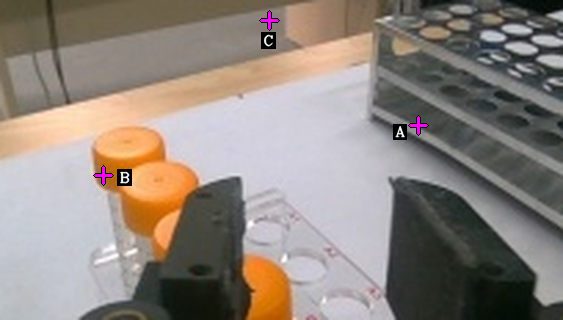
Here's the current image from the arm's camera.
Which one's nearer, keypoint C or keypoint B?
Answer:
keypoint B
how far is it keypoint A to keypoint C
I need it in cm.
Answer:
237.2 cm
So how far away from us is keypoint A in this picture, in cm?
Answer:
39.9 cm
